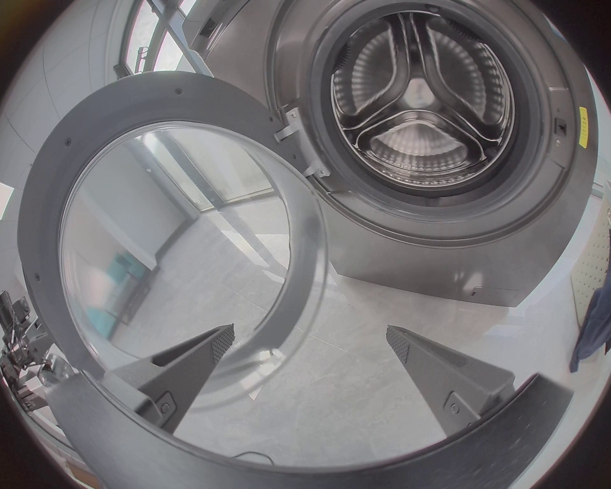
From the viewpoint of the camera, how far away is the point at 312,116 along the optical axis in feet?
0.71

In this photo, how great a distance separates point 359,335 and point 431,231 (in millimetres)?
358

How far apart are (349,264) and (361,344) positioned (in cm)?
24.3

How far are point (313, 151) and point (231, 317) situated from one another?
0.81m

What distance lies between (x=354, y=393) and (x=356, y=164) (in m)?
0.55

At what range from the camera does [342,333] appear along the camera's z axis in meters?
0.48

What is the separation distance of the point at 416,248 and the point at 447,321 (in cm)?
26.4

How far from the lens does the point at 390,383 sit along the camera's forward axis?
31.5cm

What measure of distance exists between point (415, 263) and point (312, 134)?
346mm

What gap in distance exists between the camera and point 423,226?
10.35 inches

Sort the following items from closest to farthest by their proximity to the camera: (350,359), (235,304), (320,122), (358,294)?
(320,122) → (350,359) → (358,294) → (235,304)

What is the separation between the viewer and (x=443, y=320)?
0.35 metres

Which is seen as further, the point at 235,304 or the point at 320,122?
the point at 235,304

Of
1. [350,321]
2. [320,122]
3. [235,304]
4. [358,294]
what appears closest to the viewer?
[320,122]

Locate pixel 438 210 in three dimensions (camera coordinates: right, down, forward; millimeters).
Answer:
(218, -55, 226)

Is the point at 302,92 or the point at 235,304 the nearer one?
the point at 302,92

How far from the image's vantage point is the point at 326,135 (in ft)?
0.78

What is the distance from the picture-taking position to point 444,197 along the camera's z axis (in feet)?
0.76

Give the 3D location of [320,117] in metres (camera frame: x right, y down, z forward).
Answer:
(0.022, -0.192, 0.214)

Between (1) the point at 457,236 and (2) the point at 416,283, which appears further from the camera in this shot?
(2) the point at 416,283

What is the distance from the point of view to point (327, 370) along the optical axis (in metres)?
0.41

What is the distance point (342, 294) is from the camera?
0.57m

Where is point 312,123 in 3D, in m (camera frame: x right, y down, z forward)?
(0.011, -0.190, 0.226)
